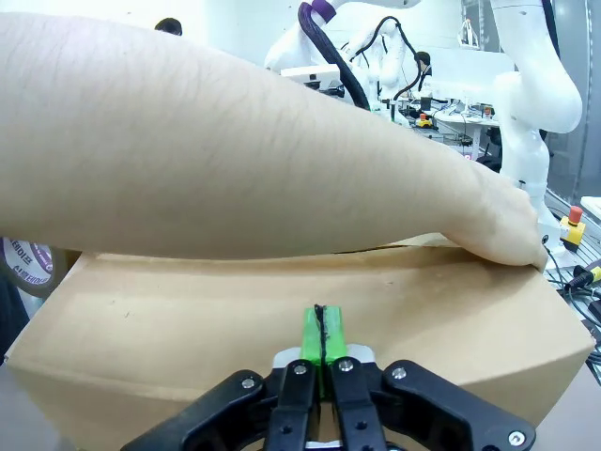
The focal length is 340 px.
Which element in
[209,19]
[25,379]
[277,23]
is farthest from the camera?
[277,23]

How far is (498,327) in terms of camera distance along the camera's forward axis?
15.7cm

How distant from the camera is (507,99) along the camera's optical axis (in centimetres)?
56.0

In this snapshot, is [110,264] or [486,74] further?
[486,74]

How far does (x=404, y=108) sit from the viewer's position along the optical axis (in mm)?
2634

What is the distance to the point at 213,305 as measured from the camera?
0.614ft

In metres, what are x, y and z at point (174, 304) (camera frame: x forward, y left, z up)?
(0.187, 0.073, -0.043)

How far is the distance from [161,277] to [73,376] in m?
0.091

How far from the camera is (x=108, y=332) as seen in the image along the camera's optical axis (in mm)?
164

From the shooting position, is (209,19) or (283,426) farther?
(209,19)

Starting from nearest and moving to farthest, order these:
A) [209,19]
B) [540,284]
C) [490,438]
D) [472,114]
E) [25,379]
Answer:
[490,438]
[25,379]
[540,284]
[472,114]
[209,19]

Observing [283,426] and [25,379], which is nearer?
[283,426]

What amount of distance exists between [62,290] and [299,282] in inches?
6.55

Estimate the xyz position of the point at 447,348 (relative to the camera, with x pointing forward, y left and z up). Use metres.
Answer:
(0.150, -0.073, -0.058)

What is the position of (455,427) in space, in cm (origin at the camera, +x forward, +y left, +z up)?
(8.1, -4.6, -5.8)

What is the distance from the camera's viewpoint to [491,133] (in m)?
2.291

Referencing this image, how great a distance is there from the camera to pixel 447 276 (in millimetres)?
203

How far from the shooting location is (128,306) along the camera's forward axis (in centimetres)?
18.4

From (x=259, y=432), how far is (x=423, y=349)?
89 mm

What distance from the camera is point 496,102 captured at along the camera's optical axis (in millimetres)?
602

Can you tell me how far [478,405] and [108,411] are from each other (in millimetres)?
170

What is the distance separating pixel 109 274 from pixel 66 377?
9.2cm

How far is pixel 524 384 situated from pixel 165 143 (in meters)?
0.199
